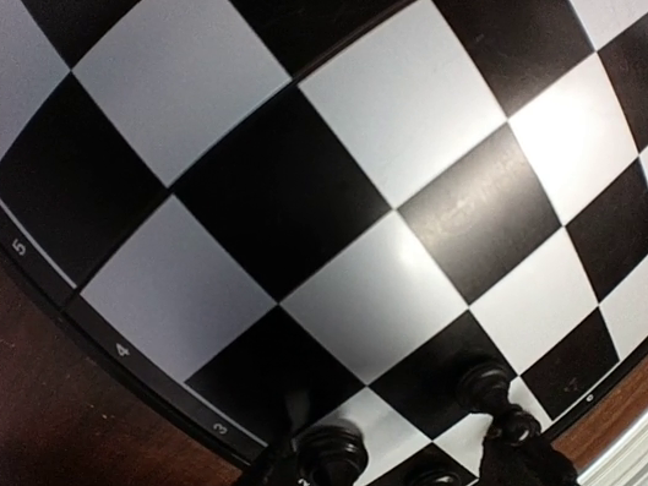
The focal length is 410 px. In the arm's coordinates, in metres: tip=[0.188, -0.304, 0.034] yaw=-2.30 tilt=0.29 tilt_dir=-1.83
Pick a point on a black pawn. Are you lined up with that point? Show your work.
Black pawn: at (333, 458)
Going straight down, the gripper lands at: (378, 430)
Error right in the picture ≈ -0.013 m
Error up in the picture ≈ -0.001 m
Picture right, in the arm's axes = (cos(yaw), sin(yaw)) = (cos(-2.30), sin(-2.30)) = (-0.666, -0.746)
Picture up, in the arm's axes = (-sin(yaw), cos(yaw)) = (0.746, -0.666)
Move = error right * picture right + error up * picture up = -0.013 * (-0.666, -0.746) + (-0.001) * (0.746, -0.666) = (0.008, 0.010) m
Target = tip + move = (0.188, -0.304) + (0.008, 0.010) = (0.196, -0.294) m
Length of the move = sqrt(0.008^2 + 0.010^2) = 0.013 m
Lined up (within 0.02 m)? 0.013 < 0.02, so yes
